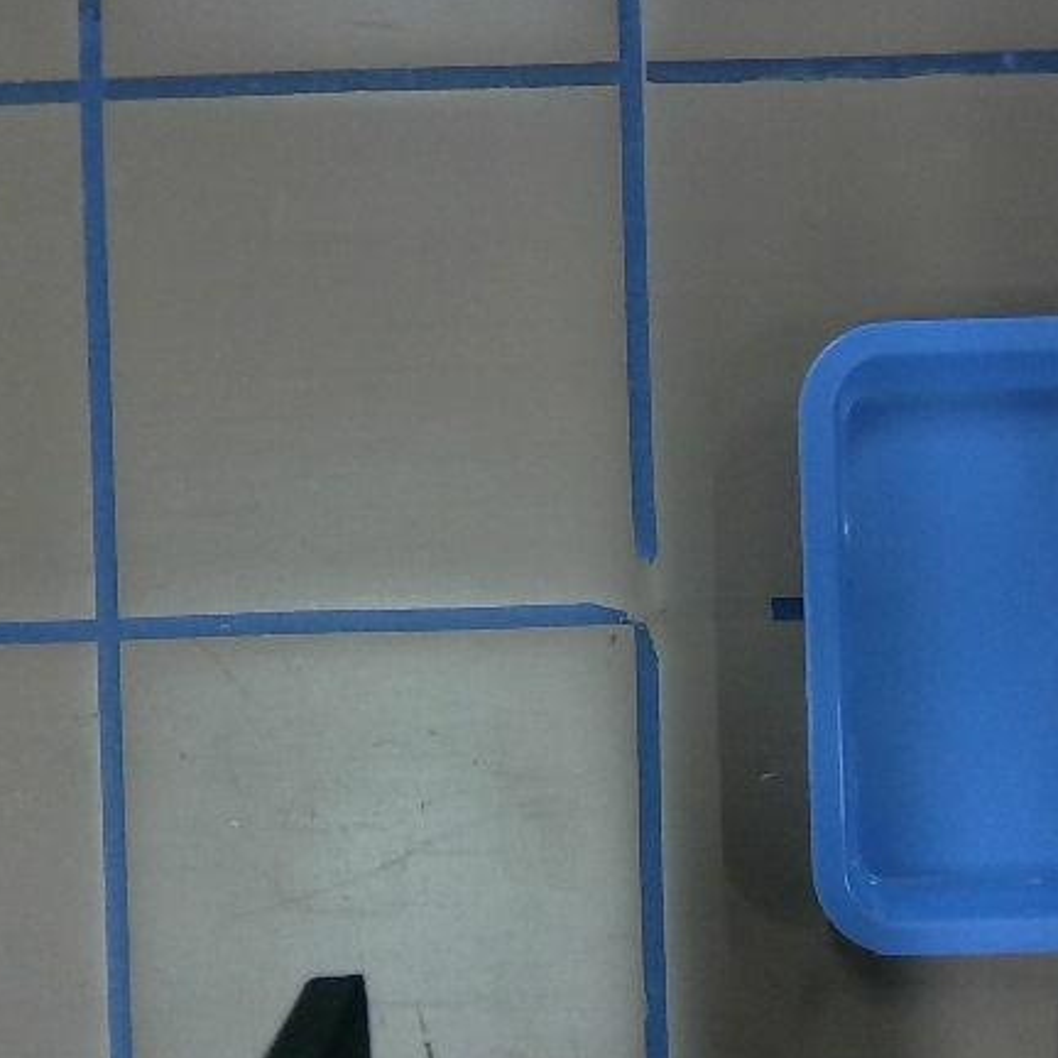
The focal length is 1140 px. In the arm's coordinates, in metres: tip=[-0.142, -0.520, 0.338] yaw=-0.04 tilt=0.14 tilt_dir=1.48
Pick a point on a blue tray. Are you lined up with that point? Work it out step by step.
Blue tray: at (1005, 473)
Going straight down, the gripper lands at: (664, 726)
Offset right in the image ≈ 0.153 m
Offset up in the image ≈ 0.110 m
Image right, in the arm's axes = (cos(yaw), sin(yaw)) = (cos(-0.04), sin(-0.04)) = (0.999, -0.040)
Image up, in the arm's axes = (-sin(yaw), cos(yaw)) = (0.040, 0.999)
Move = offset right × image right + offset up × image up = 0.153 × (0.999, -0.040) + 0.110 × (0.040, 0.999) = (0.157, 0.104) m
New position = tip + move = (-0.142, -0.520) + (0.157, 0.104) = (0.015, -0.416) m
Distance to move = √(0.157² + 0.104²) = 0.188 m
Lined up (within 0.02 m)? 0.188 ≥ 0.02, so no
